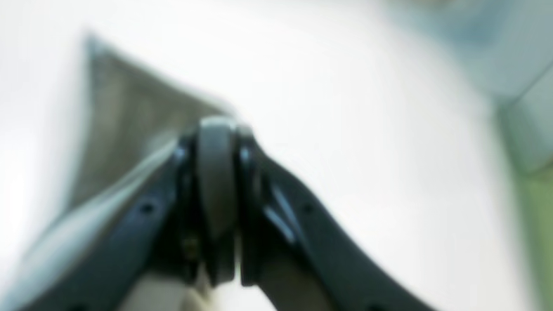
If I'm looking through this camera, how far away is point x=27, y=15? Roughly is fine. Tell me briefly. It's roughly 41cm from the lens.
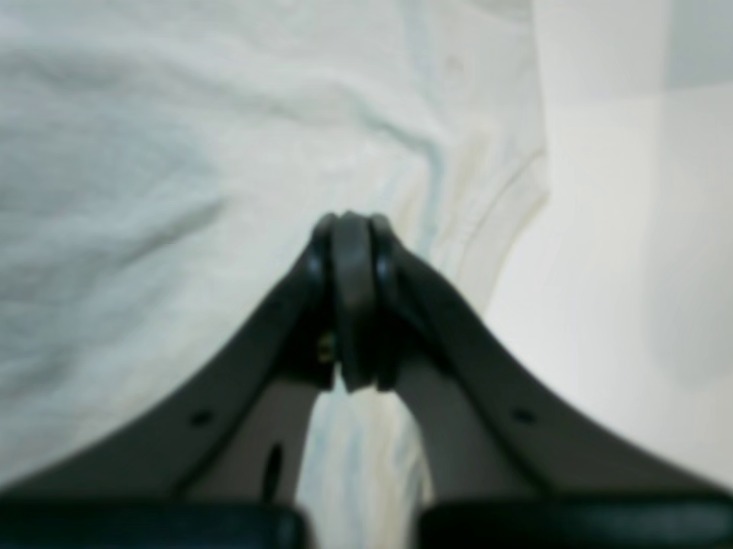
If I'm looking through this camera, how far away is point x=4, y=238? Roughly is fine. Tell me briefly. It's roughly 16cm from the lens.
